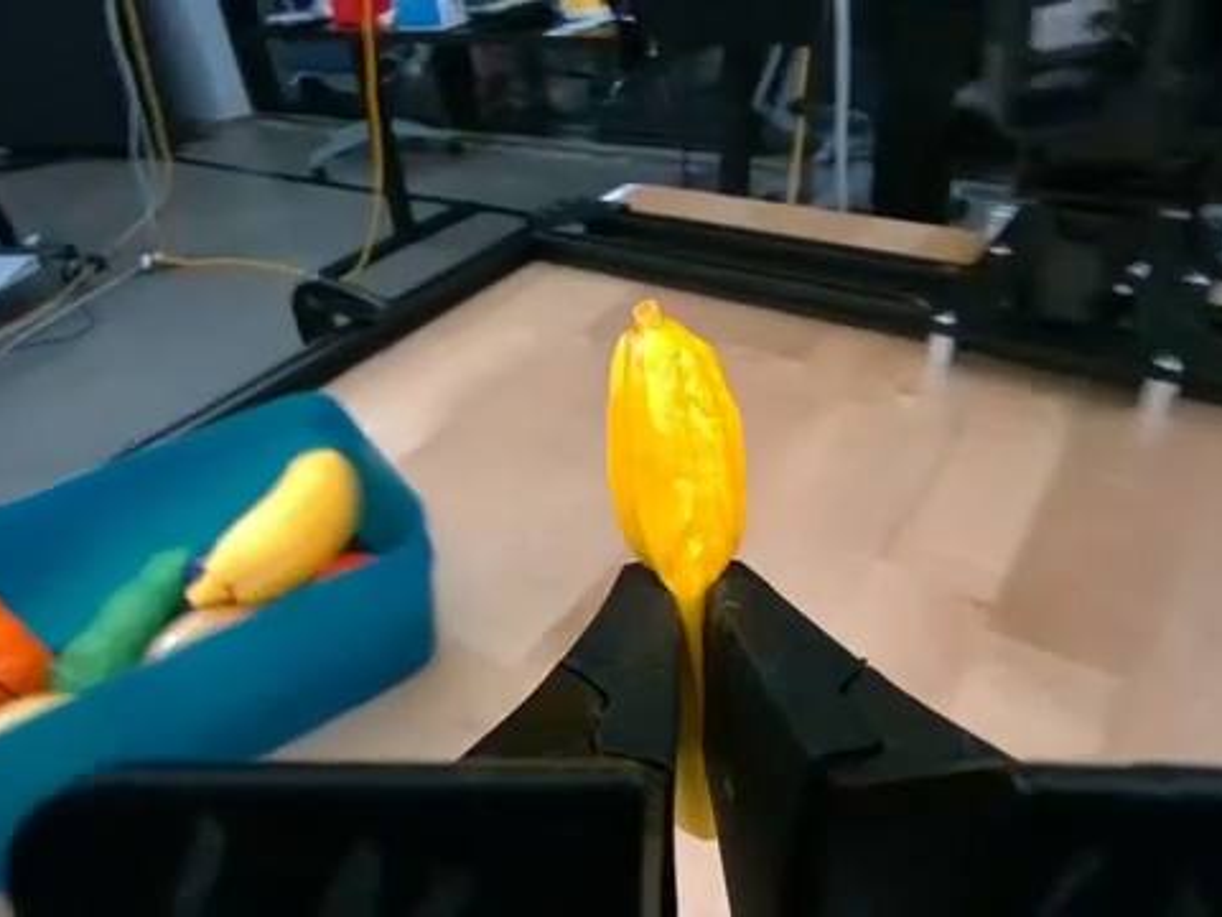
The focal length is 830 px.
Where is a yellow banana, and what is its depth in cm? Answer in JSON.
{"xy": [291, 533], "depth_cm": 30.6}
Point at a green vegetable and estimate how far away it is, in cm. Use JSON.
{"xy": [143, 602], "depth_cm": 31.6}
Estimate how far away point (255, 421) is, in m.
0.354
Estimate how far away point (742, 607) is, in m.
0.090
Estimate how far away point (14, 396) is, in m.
2.391
